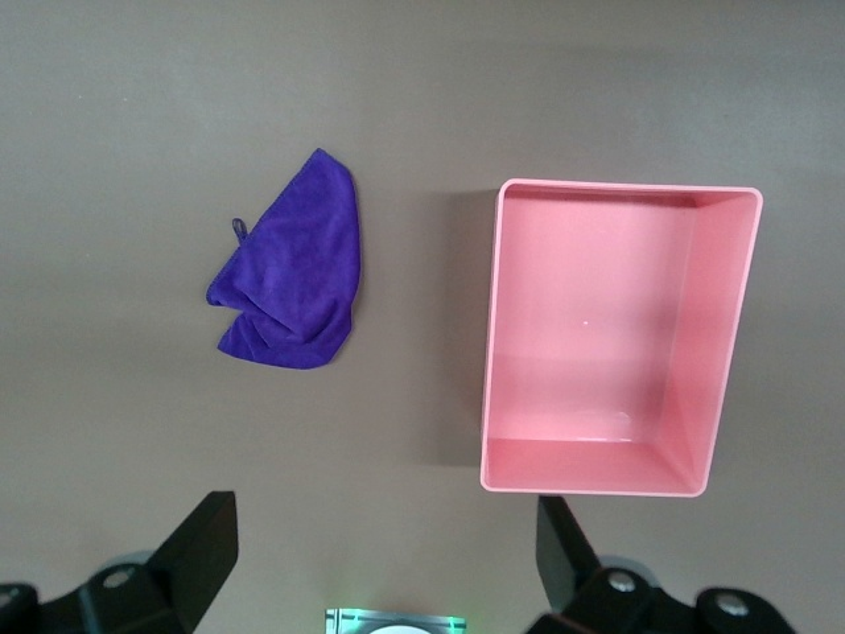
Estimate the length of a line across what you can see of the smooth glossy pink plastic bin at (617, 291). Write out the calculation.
Actual span ≈ 24.8 cm
Edge pixels: (489, 333), (731, 345)
Apparent span = √((731 - 489)² + (345 - 333)²) = 242 px
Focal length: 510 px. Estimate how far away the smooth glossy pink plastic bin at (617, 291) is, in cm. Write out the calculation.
Distance = focal length × actual span / apparent span = 510 × 24.8 / 242 = 52.3 cm
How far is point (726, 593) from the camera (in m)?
0.10
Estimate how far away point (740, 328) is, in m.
0.59
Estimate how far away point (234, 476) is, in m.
0.66
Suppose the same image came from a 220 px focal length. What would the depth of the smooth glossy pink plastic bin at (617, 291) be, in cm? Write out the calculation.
Distance = focal length × actual span / apparent span = 220 × 24.8 / 242 = 22.5 cm
